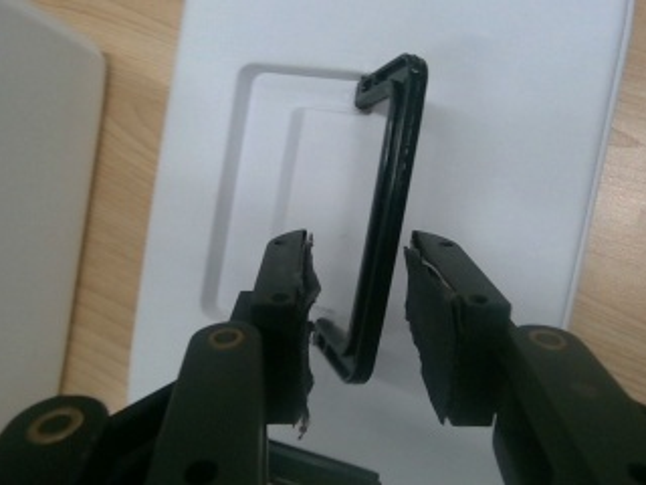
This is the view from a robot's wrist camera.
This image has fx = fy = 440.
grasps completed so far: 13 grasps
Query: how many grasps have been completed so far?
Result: 13 grasps have been completed so far.
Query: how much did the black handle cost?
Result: can't tell from the photo
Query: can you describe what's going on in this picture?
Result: a dark gripper with two worn-looking jaws is open around a black handle-shaped piece. the piece is over a white panel with a stepped recess in it. the panel is on a light wood-grain surface, and part of another pale object shows at the left edge.
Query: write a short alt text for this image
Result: open black gripper jaws on either side of a dark bracket-shaped handle over a white panel.
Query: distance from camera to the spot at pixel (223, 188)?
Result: 18.8 cm
